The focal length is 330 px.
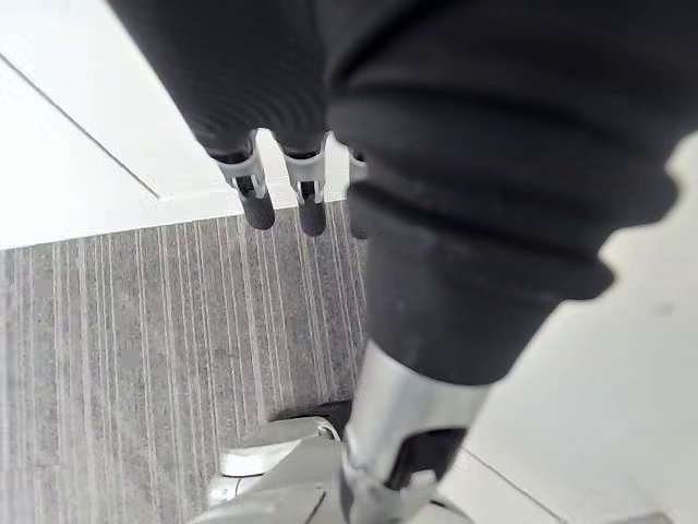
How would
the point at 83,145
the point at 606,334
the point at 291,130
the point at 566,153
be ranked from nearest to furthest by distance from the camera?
1. the point at 566,153
2. the point at 291,130
3. the point at 606,334
4. the point at 83,145

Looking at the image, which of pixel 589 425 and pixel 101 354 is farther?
pixel 101 354

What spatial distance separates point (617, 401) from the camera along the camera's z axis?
147mm

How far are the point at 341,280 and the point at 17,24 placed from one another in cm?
49.2

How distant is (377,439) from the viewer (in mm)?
63

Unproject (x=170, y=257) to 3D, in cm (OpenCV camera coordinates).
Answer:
(-36.0, -2.5, 62.8)

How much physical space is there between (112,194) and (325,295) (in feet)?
1.241

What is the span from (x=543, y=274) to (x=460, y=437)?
1.43 inches

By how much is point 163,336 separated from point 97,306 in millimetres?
138

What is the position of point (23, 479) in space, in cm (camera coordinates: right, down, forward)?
(-56.6, 35.4, 53.6)

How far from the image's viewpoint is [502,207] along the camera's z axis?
0.049 m

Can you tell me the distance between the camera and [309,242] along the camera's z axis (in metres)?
0.639

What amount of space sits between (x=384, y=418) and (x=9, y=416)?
820 mm

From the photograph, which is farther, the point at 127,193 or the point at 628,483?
the point at 127,193

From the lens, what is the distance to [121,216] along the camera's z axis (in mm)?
587

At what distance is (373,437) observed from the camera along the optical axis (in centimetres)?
6.4

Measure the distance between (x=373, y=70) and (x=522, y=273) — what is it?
0.039 meters

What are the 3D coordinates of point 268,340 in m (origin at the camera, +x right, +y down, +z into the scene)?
(-0.165, 0.127, 0.600)

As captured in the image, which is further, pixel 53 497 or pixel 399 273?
pixel 53 497

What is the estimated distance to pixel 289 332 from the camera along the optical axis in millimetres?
603

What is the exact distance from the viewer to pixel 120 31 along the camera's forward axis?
273mm

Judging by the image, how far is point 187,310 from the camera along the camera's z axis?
60.8 centimetres

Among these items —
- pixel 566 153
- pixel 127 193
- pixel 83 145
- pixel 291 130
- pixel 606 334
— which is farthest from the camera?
pixel 127 193
